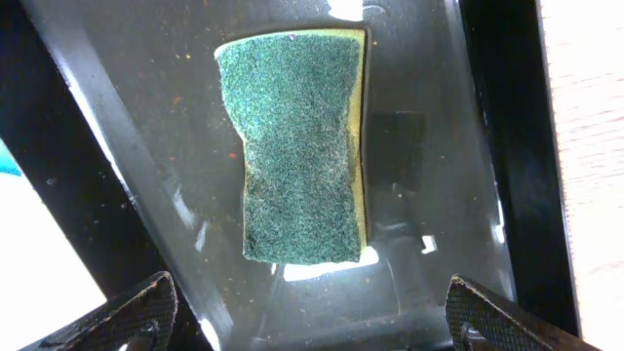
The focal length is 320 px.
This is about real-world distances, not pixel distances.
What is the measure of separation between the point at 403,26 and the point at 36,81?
0.518ft

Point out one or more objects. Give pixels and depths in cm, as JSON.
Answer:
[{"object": "sponge", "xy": [298, 147], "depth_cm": 12.4}]

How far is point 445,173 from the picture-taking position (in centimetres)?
14.5

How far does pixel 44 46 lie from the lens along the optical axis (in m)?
0.14

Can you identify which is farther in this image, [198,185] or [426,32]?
[198,185]

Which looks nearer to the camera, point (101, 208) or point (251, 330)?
point (101, 208)

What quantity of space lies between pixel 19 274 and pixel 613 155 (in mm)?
319

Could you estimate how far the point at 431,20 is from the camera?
0.413 feet

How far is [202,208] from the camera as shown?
16.4cm

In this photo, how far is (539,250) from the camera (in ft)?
0.42

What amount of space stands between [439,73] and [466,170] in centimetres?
4.5

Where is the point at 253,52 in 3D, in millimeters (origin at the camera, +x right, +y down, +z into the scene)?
(-20, -44, 115)

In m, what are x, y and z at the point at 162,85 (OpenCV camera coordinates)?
(-0.068, -0.041, 0.145)

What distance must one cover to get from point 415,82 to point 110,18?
0.14 m

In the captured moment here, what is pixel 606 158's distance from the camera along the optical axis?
0.14m

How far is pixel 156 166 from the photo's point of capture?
0.16 metres

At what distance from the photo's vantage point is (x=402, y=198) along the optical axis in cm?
15.1
